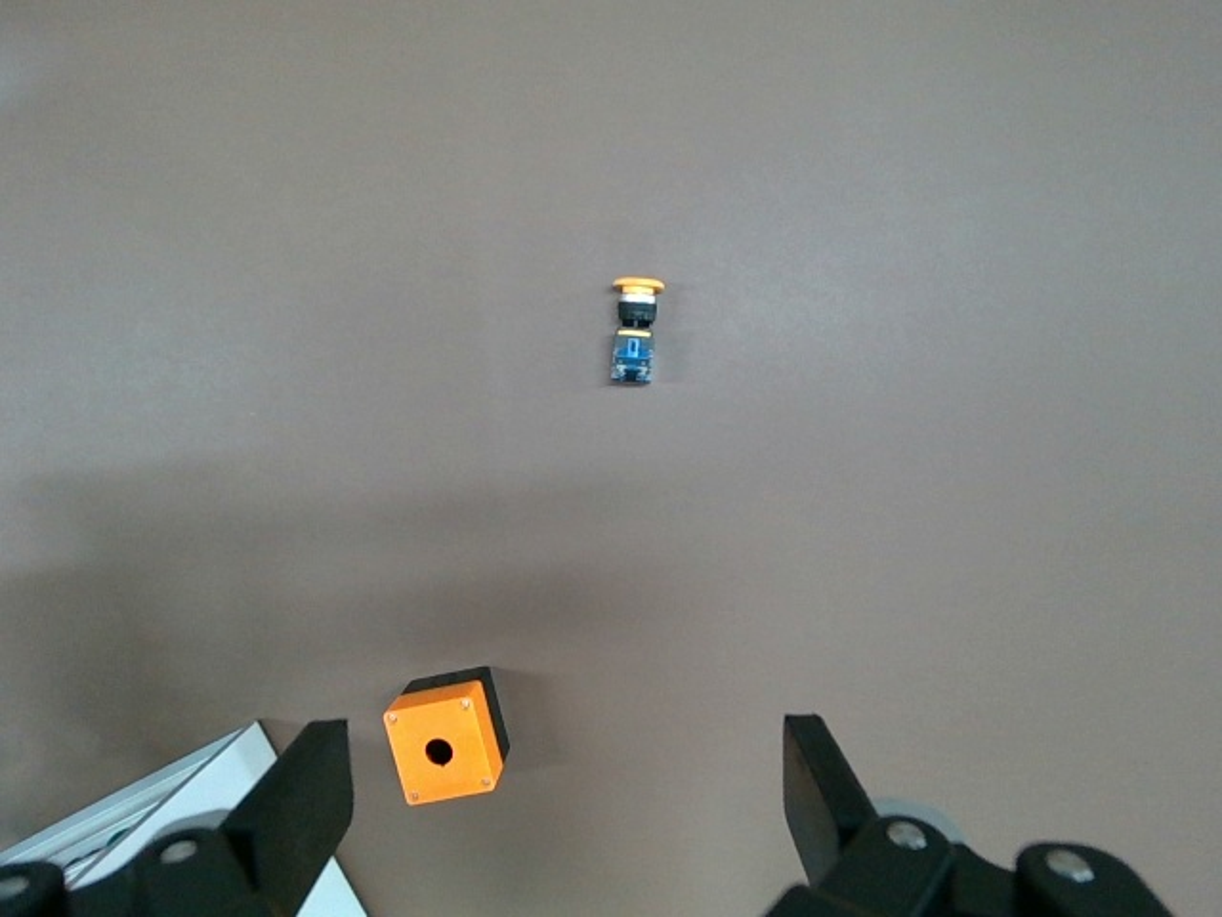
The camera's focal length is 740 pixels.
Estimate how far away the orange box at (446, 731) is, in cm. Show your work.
Real size ≈ 9.6 cm
Opposite edges: (432, 676), (462, 794)
Apparent size = √((462 - 432)² + (794 - 676)²) = 122 px
Distance from the camera = focal length × real size / apparent size = 740 × 9.6 / 122 = 58.2 cm
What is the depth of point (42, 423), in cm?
61.2
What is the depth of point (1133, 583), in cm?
57.8
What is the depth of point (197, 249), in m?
0.591
